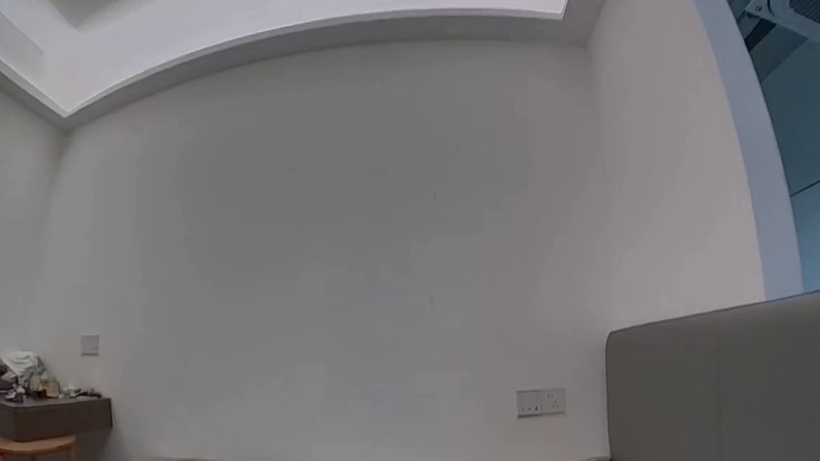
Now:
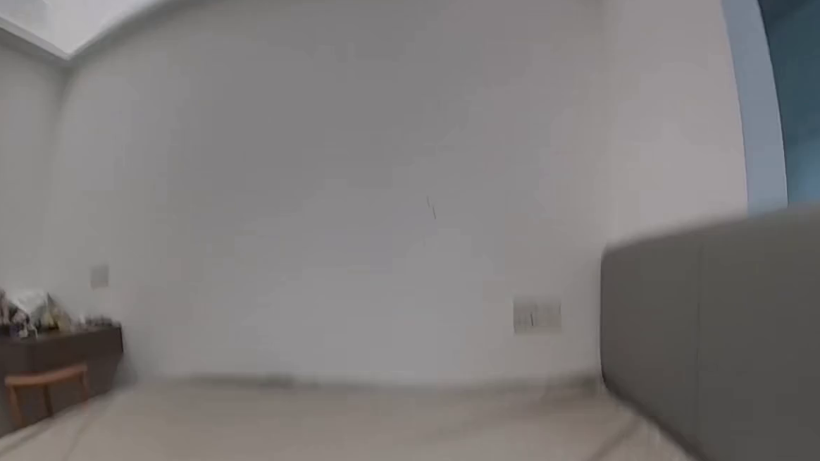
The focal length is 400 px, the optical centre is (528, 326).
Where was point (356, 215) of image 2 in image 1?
[351, 299]
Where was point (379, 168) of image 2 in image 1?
[374, 250]
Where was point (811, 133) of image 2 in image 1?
[802, 189]
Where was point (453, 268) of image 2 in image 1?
[452, 355]
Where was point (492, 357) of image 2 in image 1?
[495, 446]
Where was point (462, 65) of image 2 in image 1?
[457, 143]
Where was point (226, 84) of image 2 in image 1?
[219, 156]
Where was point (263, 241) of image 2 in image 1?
[256, 322]
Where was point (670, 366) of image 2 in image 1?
[688, 456]
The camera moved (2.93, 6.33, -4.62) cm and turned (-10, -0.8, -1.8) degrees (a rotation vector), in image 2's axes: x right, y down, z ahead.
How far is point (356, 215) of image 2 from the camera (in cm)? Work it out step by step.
In image 1: (351, 299)
Lens distortion: too large to triangulate
Estimated depth ≈ 139.8 cm
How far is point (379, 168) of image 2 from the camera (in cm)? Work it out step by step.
In image 1: (374, 250)
Lens distortion: too large to triangulate
Estimated depth ≈ 138.9 cm
